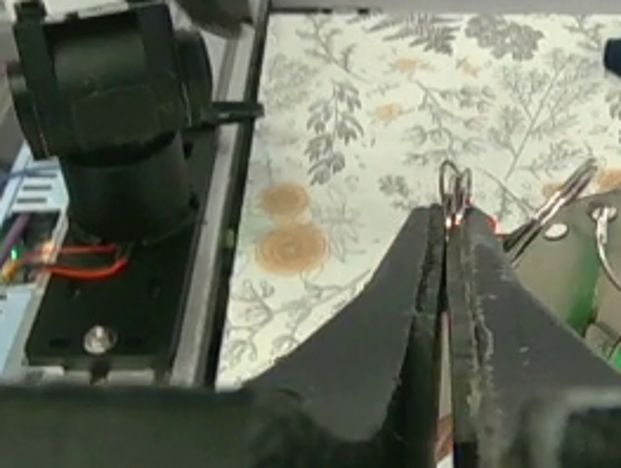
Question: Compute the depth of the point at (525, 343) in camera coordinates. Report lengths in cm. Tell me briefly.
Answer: The camera sees the point at (525, 343) at a depth of 9.1 centimeters.

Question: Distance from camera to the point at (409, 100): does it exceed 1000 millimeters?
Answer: no

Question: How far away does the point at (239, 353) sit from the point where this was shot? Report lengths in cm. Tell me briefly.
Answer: From the lens, the point at (239, 353) is about 47.7 centimeters away.

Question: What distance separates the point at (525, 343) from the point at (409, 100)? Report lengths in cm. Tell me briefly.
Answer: A string stretched from the point at (525, 343) to the point at (409, 100) would measure 54.0 centimeters.

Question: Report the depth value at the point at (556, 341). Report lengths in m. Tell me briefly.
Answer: The distance from the camera to the point at (556, 341) is 0.090 meters.

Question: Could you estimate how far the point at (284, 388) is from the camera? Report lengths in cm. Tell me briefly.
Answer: The point at (284, 388) lies at roughly 8.0 centimeters from the camera.

